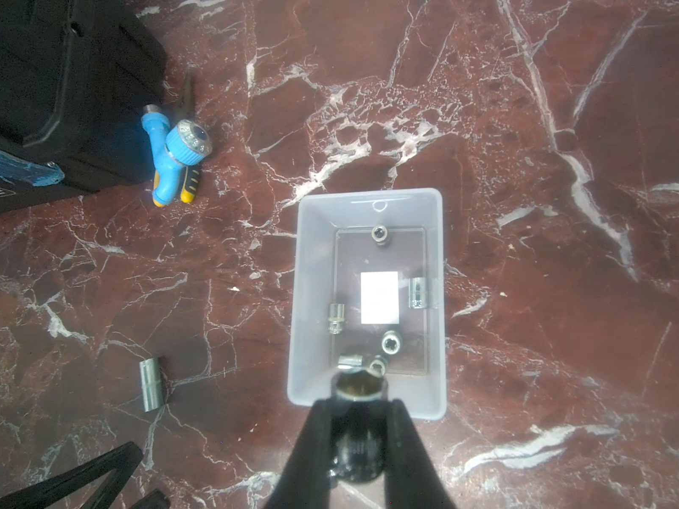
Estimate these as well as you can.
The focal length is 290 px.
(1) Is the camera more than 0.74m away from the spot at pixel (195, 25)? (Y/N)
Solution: N
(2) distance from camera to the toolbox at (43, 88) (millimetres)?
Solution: approximately 256mm
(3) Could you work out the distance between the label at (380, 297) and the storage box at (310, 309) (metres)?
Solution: approximately 0.070m
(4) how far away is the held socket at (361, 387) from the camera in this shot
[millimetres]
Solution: approximately 82mm
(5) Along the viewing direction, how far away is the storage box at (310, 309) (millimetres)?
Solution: approximately 240mm
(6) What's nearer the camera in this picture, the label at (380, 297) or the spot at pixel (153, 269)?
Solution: the label at (380, 297)
